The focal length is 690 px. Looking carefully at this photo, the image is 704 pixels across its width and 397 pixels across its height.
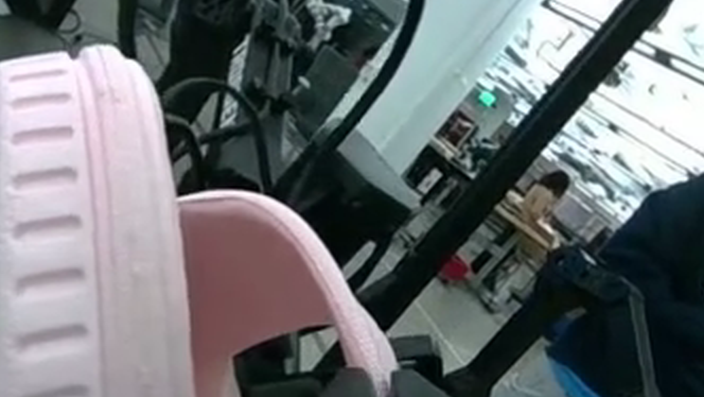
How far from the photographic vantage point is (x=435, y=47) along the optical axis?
3.77m

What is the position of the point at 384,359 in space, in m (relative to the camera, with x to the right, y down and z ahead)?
(0.005, 0.026, 0.109)

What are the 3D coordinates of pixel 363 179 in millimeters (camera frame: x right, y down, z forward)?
(5, -8, 330)

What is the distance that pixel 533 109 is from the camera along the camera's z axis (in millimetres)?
778

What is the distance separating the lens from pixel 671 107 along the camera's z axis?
427.5 centimetres

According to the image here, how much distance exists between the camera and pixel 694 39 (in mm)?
4203

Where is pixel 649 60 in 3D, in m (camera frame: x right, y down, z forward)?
(1.805, -0.825, 4.392)

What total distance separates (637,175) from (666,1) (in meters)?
3.81

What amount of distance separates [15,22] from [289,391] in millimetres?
963

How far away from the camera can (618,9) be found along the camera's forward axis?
740mm

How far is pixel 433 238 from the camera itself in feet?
2.66

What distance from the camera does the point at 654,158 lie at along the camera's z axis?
423.1 cm

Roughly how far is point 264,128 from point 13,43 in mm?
664

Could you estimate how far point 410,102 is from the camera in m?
3.83

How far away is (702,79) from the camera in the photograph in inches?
162.75
